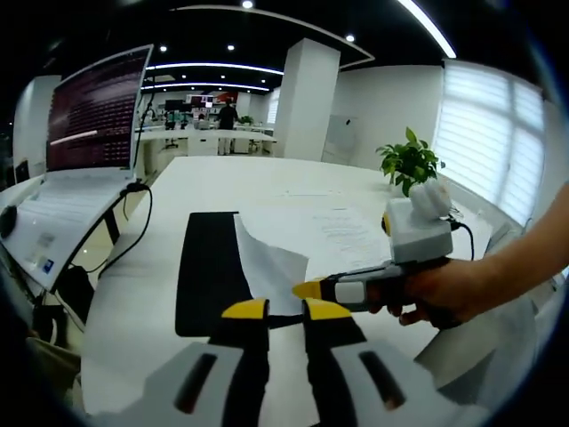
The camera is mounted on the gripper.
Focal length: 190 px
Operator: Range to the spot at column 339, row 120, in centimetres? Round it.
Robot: 327 centimetres
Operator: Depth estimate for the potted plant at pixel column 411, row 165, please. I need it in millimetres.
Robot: 782 millimetres
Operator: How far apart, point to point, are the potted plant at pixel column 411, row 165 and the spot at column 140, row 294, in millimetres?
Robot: 1100 millimetres
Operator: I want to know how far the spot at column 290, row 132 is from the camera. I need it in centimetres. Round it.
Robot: 273 centimetres
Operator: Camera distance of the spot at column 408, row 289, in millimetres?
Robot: 130 millimetres
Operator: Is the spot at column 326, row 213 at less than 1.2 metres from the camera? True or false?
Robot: True
